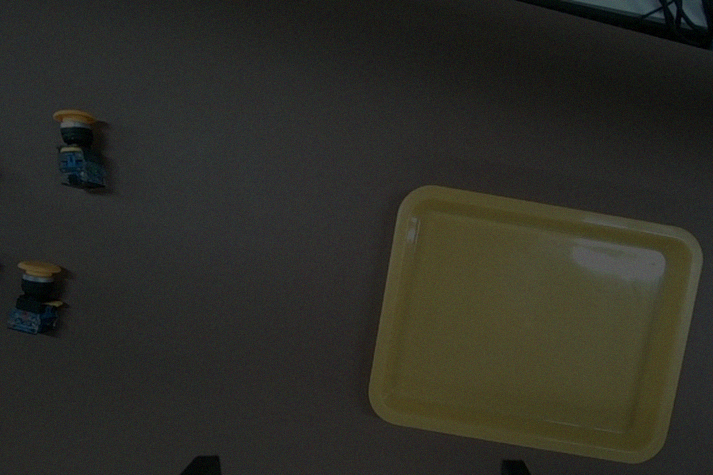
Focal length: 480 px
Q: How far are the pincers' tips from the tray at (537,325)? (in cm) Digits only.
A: 41.5
